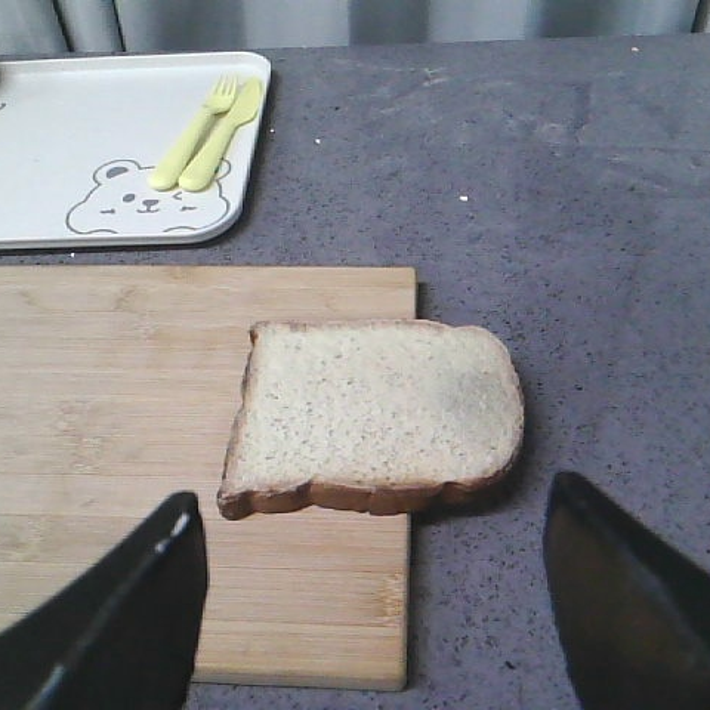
Moving the cutting board at [73, 400] horizontally to reach the bread: right or left? Right
Up or down: where is the cutting board at [73, 400] in the image relative to the tray at [40, 163]? Down
Check this for me: is the bread narrower than 0.2 metres? Yep
Pretend the robot grabs the tray at [40, 163] and brings it to the bread. Does the gripper carry it left or right in the frame? Right
From the bread, which vertical direction in the image leads to the tray at [40, 163]? Say up or down. Up
When the tray at [40, 163] is moved over to the bread, does it end up farther from the camera or closer to it? Closer
